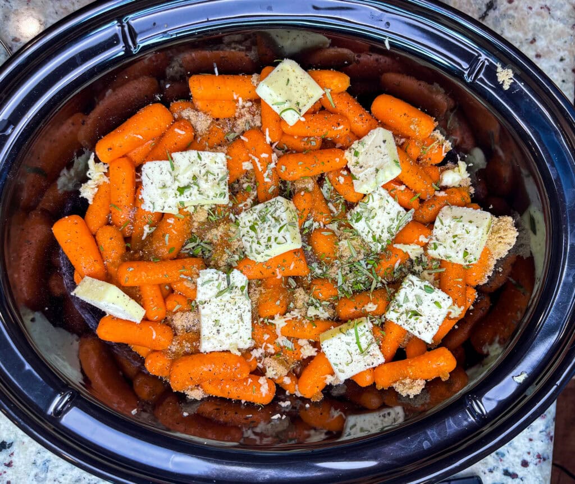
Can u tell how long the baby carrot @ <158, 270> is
approx. 5.7 centimetres
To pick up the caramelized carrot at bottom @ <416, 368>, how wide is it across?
approx. 1.4 centimetres
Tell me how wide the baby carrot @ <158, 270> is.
approx. 1.5 centimetres
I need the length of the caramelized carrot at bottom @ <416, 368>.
approx. 5.4 centimetres
